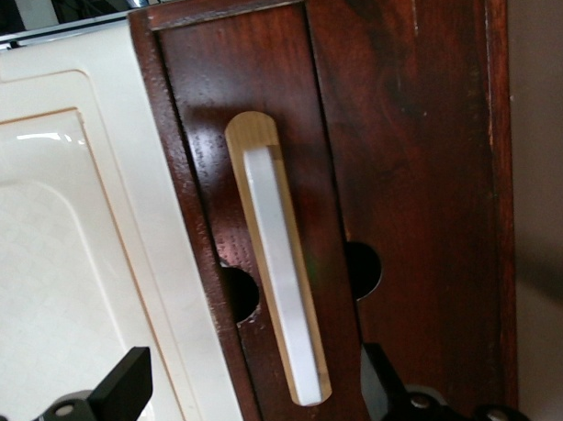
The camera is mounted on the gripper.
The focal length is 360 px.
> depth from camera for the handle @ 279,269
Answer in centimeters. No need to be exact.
about 19 cm
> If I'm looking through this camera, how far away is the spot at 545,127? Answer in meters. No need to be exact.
about 0.19 m
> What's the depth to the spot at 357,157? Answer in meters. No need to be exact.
about 0.21 m
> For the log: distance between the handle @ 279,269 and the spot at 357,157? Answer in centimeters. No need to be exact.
about 8 cm
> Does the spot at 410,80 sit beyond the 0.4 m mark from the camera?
no
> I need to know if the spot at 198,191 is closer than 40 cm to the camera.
yes
